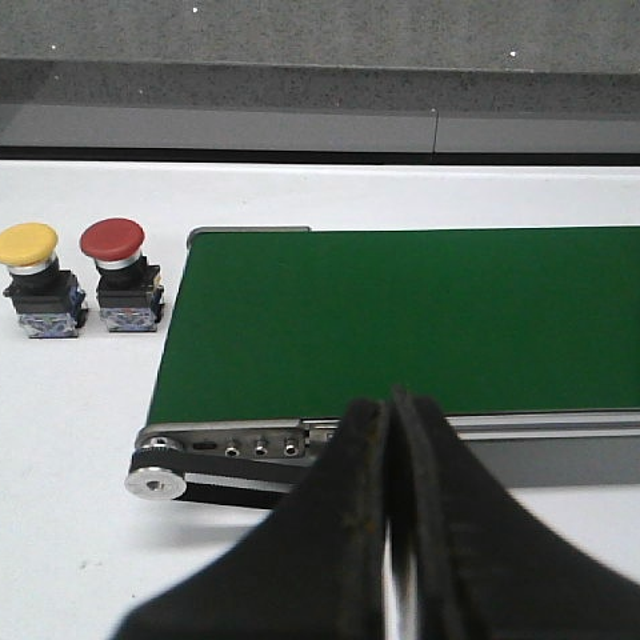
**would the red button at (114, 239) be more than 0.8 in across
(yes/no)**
Yes.

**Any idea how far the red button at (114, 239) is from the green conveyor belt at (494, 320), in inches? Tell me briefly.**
Estimated: 9.5 in.

